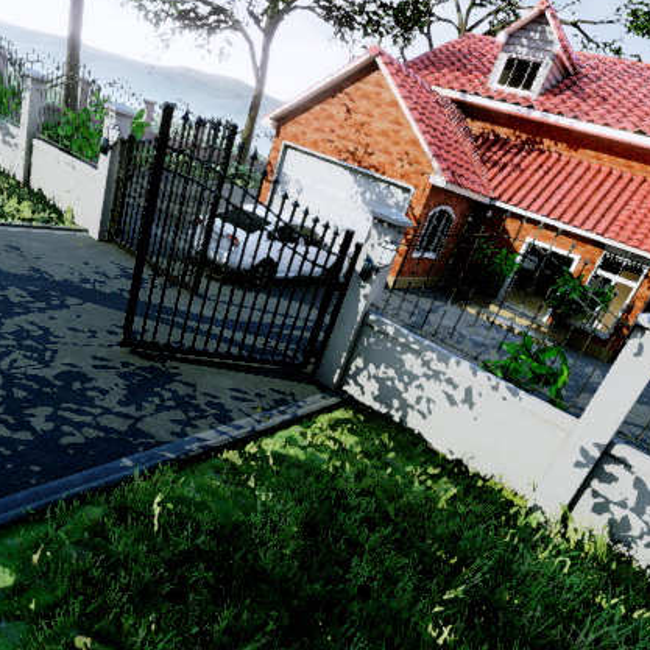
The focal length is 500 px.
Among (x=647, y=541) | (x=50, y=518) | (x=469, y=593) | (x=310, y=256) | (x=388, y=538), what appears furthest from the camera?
(x=310, y=256)

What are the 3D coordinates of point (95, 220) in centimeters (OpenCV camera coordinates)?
(-470, -210, 1024)

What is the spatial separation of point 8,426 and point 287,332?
16.6 ft

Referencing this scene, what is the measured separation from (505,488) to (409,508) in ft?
4.86

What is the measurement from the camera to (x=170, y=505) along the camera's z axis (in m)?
4.14

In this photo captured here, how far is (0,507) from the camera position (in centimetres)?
354

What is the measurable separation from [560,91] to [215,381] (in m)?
18.1

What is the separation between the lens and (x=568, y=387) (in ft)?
37.8

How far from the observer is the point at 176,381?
605 cm

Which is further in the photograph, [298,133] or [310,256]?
[298,133]

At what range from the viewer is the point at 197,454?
15.8 feet

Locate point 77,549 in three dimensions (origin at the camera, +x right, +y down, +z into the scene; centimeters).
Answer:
(-179, 162, 341)

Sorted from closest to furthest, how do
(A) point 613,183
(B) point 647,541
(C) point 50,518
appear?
(C) point 50,518, (B) point 647,541, (A) point 613,183

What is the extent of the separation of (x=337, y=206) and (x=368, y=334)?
9.85 m

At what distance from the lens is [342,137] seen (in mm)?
15741

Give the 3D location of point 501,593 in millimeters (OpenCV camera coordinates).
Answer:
(1537, 2356, 4248)

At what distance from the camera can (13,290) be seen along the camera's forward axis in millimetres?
6854

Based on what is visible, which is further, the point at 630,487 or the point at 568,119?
the point at 568,119

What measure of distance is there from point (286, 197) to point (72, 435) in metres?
3.65

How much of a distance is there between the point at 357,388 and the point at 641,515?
3.65 m

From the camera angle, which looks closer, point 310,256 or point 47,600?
point 47,600

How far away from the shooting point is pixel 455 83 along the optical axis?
1933 cm

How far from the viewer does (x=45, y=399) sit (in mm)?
4865
